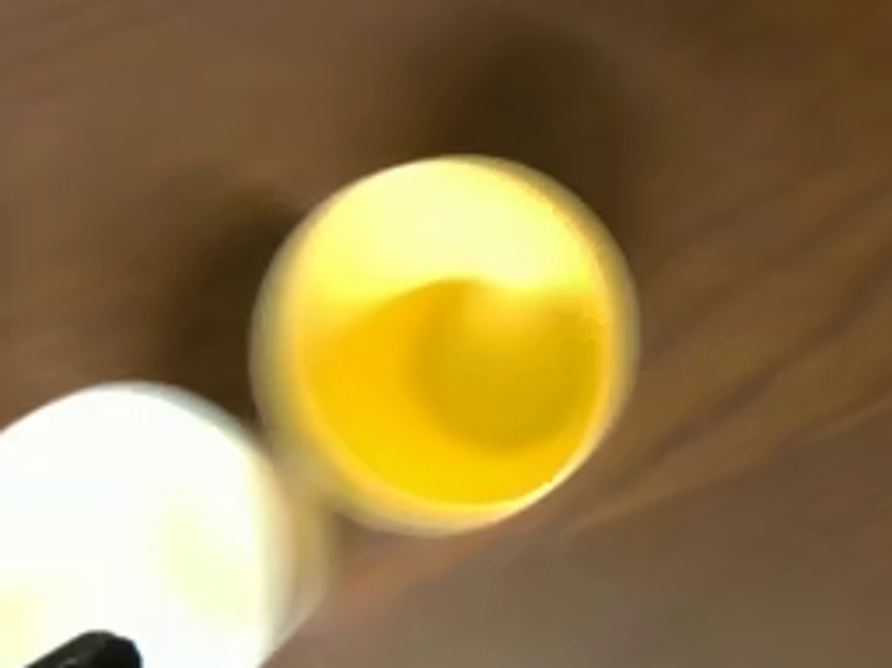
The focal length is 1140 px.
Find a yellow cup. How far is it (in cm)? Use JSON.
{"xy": [449, 309], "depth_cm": 31.3}
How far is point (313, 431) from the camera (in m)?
0.24
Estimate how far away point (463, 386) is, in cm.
31.1
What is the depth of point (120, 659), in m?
0.10
